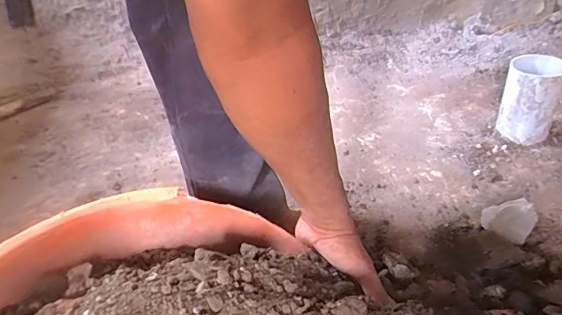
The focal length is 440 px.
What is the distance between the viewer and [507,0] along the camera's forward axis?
1.043 meters

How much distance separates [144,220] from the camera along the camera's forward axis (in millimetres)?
533

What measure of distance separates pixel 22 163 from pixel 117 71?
37.2cm

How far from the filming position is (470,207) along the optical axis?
0.653 m

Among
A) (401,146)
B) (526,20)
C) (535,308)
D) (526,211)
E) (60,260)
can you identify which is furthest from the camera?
(526,20)

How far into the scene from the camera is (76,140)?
1.010 m

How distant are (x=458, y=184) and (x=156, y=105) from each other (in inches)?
28.76

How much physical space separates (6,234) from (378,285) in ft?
2.069

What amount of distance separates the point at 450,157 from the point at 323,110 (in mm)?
438

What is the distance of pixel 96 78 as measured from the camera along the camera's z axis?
1.188m

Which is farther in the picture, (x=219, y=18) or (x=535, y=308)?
(x=535, y=308)

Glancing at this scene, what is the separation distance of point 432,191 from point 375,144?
0.529 feet

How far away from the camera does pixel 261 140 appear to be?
1.280 feet

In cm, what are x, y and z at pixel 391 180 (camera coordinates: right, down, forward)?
(19.2, 3.9, 74.4)

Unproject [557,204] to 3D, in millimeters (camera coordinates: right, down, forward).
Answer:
(405, 69, 615)

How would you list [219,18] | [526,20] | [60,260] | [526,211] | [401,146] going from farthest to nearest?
[526,20], [401,146], [526,211], [60,260], [219,18]

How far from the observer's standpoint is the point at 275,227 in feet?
1.764

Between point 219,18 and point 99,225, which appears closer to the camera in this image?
point 219,18

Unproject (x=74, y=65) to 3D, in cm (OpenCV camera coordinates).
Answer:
(-54.1, -24.4, 119.6)

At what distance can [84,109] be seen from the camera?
1.115m

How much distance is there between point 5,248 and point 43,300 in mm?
66

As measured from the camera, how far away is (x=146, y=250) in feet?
1.836

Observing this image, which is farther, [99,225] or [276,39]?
[99,225]
